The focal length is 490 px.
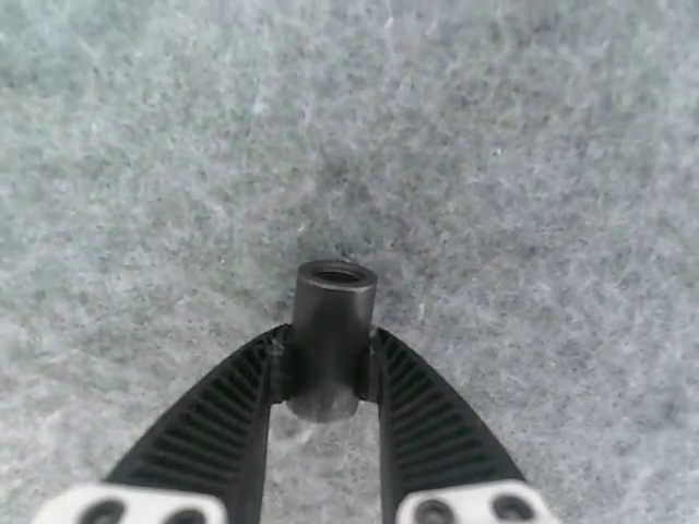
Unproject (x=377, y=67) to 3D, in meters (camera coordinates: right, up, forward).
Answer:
(0.004, 0.047, 0.118)

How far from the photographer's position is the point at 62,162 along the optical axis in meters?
0.12

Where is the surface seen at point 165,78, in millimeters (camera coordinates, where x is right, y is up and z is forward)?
(-47, 44, 119)

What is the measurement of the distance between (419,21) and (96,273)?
10.3cm

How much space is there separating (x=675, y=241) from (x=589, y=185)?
1.11 inches

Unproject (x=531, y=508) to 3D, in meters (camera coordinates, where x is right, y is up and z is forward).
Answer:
(0.025, -0.036, 0.073)

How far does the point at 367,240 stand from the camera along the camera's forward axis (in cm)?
12.7

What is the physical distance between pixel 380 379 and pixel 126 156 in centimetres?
8.3

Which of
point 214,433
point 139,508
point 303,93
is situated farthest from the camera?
point 303,93

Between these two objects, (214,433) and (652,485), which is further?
(652,485)

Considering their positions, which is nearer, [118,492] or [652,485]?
[118,492]

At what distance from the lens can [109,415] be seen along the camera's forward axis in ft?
0.45

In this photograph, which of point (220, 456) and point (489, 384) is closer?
point (220, 456)

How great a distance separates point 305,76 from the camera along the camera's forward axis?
0.388 feet

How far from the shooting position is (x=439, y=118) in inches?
4.76

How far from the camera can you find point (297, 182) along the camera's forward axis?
0.12 m

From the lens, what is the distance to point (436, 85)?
0.12 metres

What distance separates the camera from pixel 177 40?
117 mm

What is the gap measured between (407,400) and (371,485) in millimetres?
54

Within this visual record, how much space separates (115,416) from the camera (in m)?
0.14

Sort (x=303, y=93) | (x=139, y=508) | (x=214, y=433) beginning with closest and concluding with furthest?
(x=139, y=508) → (x=214, y=433) → (x=303, y=93)
